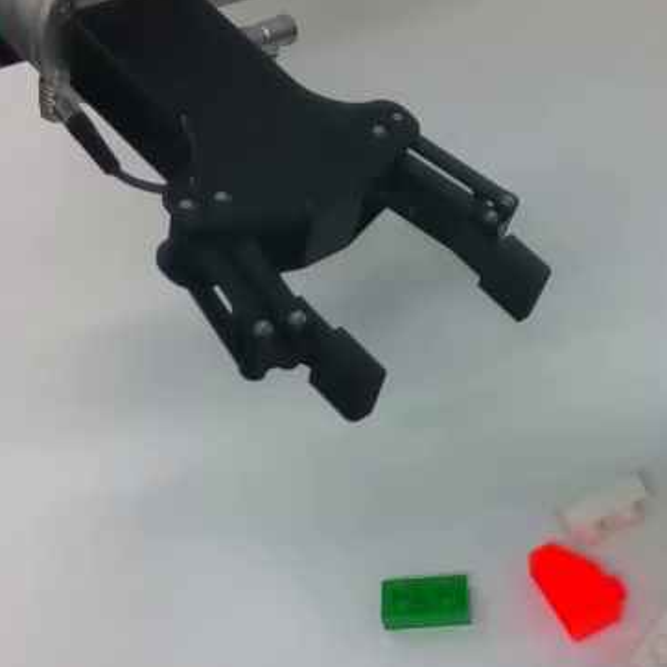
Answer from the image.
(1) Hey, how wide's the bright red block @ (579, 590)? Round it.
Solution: 2 centimetres
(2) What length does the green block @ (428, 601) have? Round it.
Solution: 3 centimetres
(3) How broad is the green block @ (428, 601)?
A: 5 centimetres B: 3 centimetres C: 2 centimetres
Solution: C: 2 centimetres
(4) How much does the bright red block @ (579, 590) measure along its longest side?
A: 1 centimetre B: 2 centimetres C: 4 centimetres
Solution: C: 4 centimetres
